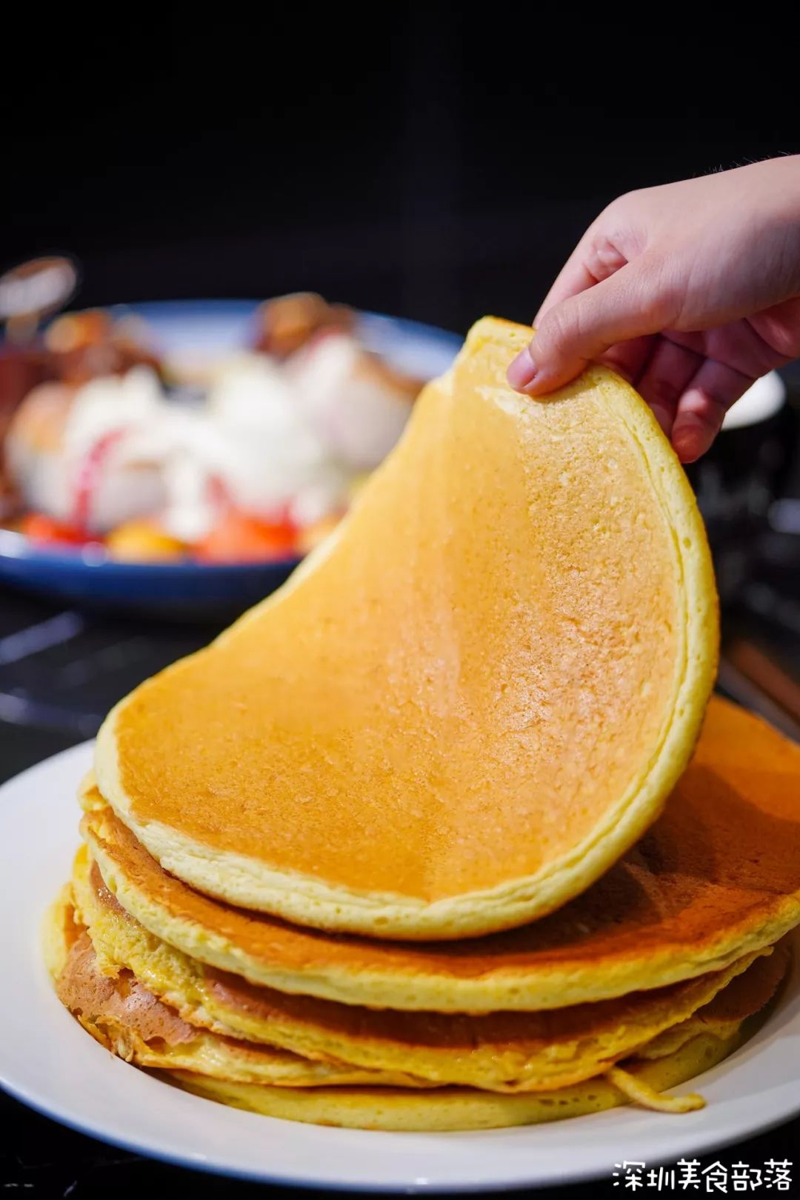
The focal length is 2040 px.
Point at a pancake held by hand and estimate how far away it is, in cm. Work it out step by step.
Pixel: (447, 675)
Edges: (207, 890), (677, 464)
Span in pixels = sqrt((677 - 207)^2 + (890 - 464)^2) = 634 px
True span ≈ 17.0 cm
Depth = focal length * true span / span in pixels = 2040 * 17.0 / 634 = 54.7 cm
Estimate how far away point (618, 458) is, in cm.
53.8
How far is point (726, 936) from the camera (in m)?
0.516
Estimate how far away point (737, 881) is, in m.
0.546
